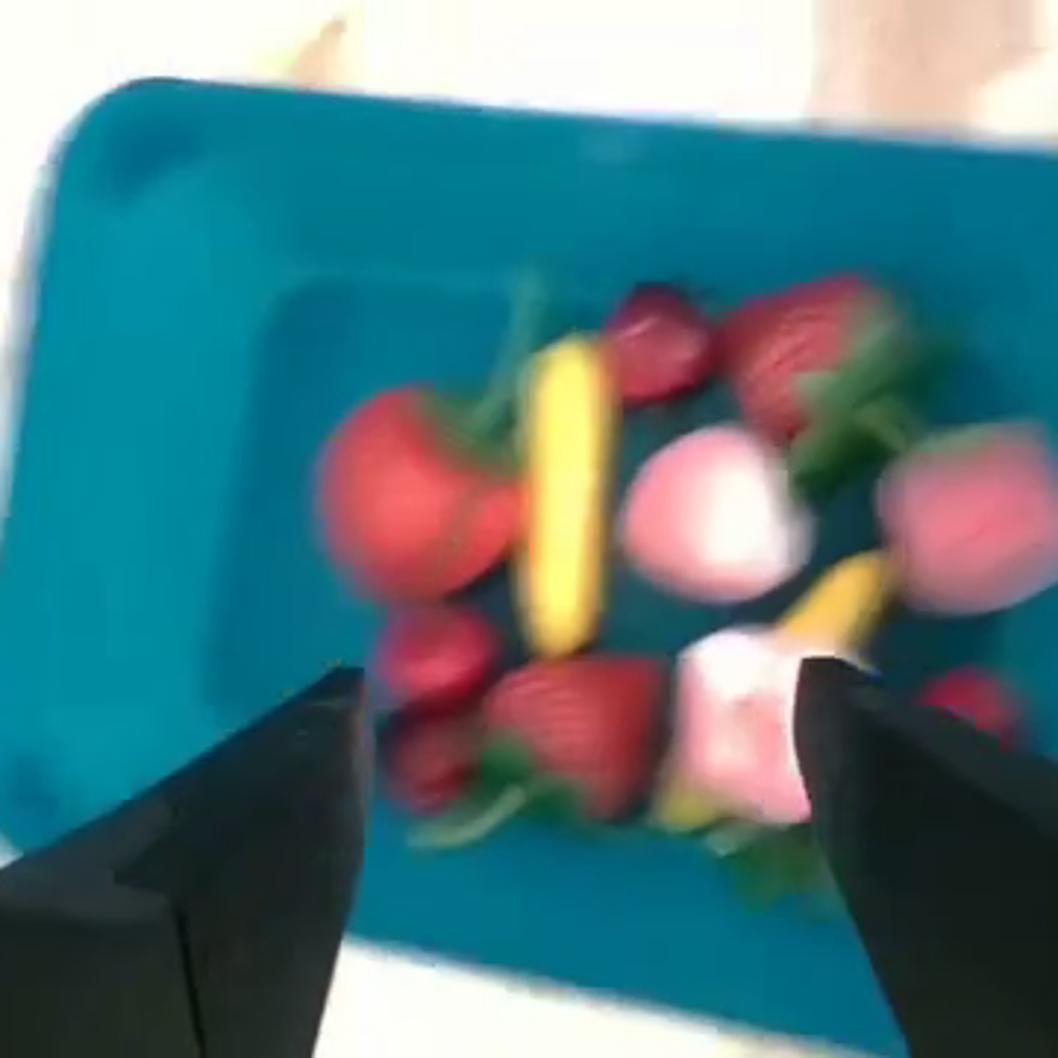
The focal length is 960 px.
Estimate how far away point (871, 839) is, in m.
0.088
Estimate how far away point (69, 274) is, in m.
0.154
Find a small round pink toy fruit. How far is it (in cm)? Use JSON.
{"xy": [983, 504], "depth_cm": 16.0}
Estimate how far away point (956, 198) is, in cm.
13.9
